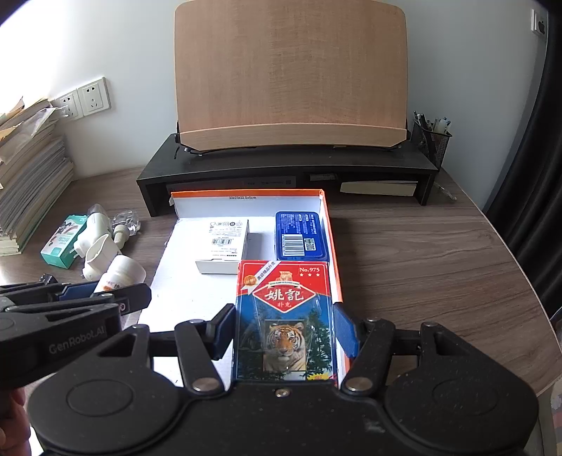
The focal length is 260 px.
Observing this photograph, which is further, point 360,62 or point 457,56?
point 457,56

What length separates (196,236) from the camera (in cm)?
37.4

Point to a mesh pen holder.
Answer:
(430, 140)

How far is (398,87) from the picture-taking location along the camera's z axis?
358mm

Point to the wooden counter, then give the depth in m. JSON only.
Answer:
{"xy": [422, 263], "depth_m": 0.332}

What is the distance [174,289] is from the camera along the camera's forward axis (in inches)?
12.13

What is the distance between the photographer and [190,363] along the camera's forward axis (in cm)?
6.5

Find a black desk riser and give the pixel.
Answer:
[288, 172]

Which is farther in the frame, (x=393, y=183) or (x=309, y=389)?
(x=393, y=183)

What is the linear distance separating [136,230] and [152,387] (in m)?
0.402

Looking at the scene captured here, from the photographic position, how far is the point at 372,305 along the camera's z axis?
0.290 metres

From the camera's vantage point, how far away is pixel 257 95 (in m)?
0.367

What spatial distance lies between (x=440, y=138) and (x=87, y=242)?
0.694 meters

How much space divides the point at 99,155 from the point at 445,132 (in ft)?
2.721

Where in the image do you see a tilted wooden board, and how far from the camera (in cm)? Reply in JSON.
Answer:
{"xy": [292, 77], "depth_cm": 35.4}

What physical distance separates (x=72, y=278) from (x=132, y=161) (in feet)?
1.169

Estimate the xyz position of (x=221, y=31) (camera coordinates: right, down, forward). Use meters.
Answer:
(-0.095, -0.342, 0.304)

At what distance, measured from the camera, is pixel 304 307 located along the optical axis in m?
0.140

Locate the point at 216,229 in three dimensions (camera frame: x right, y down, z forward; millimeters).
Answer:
(-87, -22, 342)

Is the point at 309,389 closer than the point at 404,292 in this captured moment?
Yes

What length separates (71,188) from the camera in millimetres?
524
